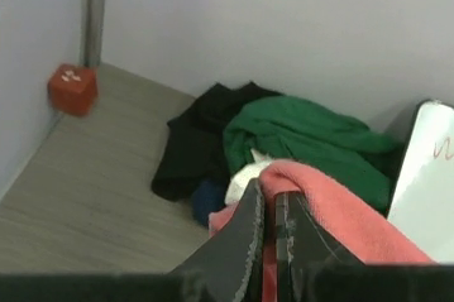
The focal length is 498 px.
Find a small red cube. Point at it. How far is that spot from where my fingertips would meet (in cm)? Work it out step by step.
Where the fingertips would meet: at (274, 194), depth ≈ 14.9 cm
Small red cube: at (70, 90), depth ≈ 75.4 cm
Forward = object depth − fingertip depth = 75.4 − 14.9 = 60.5 cm
Right of the fingertips ≈ -32.5 cm
Down from the fingertips ≈ -8.3 cm
Straight-line distance = √(forward² + right² + down²) = √(60.5² + (-32.5)² + (-8.3)²) = 69.2 cm
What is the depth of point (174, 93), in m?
0.895
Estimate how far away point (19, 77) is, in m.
0.651
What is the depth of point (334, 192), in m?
0.158
